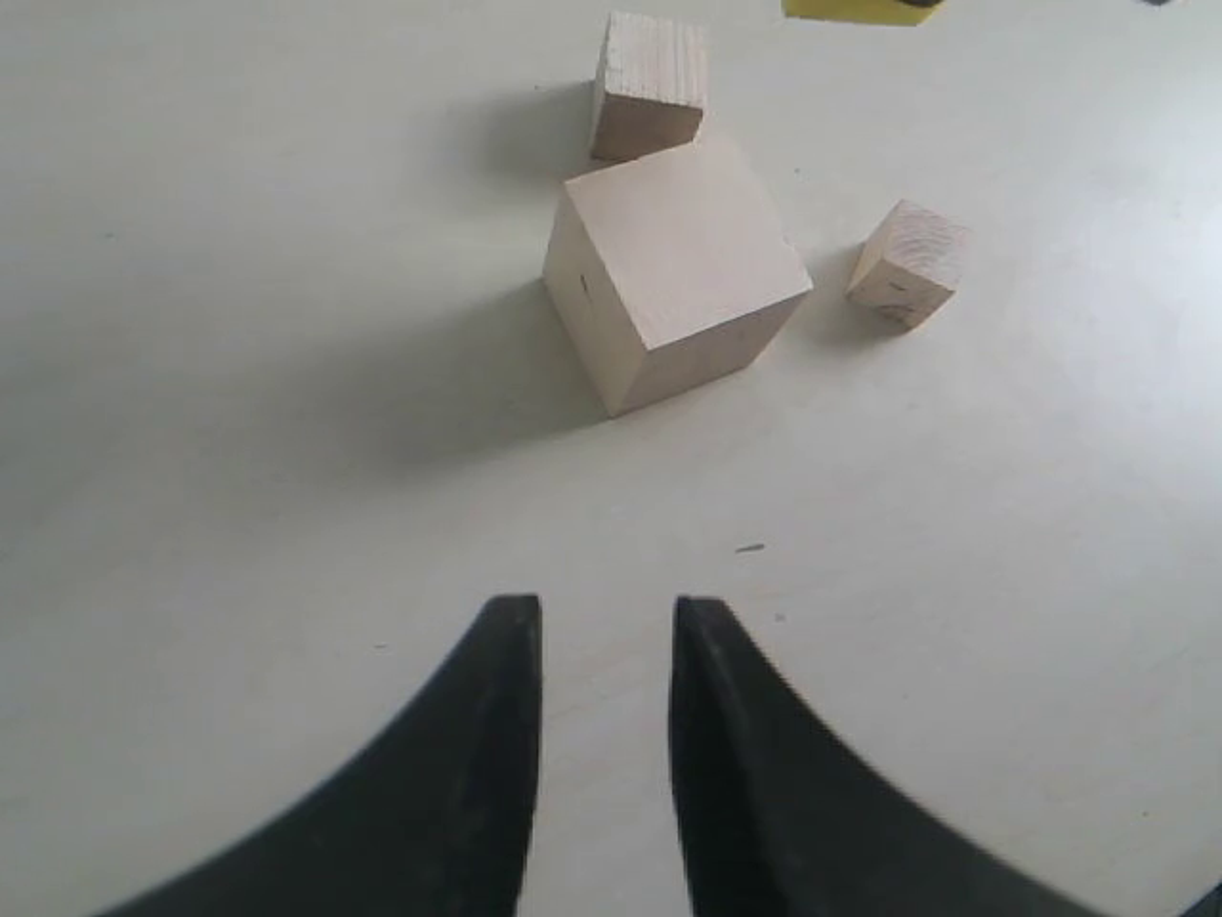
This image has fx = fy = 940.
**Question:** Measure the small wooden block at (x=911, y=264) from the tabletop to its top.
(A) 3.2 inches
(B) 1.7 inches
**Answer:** B

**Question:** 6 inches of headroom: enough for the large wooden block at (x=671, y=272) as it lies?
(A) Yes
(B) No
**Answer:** A

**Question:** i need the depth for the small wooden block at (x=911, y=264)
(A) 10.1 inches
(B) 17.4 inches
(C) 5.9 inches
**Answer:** B

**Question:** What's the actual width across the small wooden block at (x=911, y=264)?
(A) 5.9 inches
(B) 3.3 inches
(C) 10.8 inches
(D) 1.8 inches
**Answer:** D

